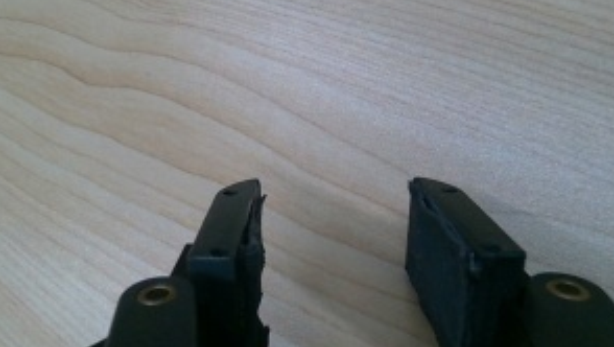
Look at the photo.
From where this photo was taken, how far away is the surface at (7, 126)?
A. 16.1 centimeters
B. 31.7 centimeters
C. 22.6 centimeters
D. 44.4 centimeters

A.

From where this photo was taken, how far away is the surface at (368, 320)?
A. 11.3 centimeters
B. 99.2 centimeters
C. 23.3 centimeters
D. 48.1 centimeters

A.

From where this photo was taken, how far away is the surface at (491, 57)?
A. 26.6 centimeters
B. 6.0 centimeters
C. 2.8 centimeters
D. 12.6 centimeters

D.

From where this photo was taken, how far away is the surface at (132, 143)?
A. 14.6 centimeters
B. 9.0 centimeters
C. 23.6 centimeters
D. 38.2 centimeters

A.

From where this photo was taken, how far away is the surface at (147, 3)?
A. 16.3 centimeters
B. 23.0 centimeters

A.

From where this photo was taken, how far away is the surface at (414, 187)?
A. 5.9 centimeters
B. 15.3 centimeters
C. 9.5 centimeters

C.

